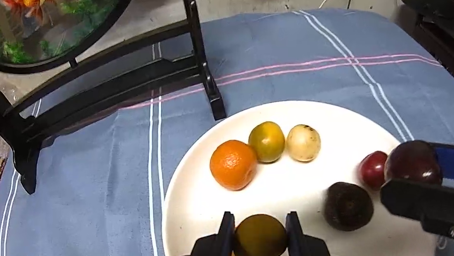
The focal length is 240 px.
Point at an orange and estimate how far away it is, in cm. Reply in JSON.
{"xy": [234, 158], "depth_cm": 21.2}
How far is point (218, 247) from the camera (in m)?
0.091
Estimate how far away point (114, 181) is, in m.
0.250
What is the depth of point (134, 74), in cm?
28.2
